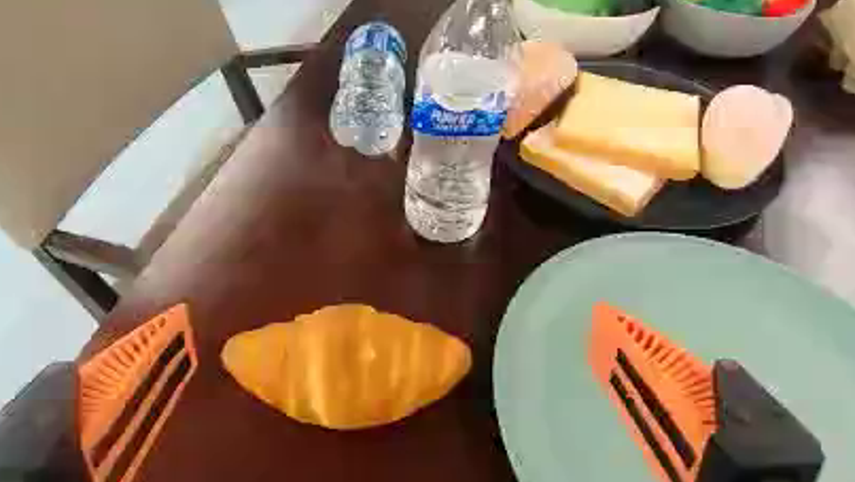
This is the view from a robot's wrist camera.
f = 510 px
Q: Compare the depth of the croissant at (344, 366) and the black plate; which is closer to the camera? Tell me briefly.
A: The croissant is closest.
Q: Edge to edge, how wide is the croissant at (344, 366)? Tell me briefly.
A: It's about 6.5 cm across.
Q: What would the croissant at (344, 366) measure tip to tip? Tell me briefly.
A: 13.9 cm end to end.
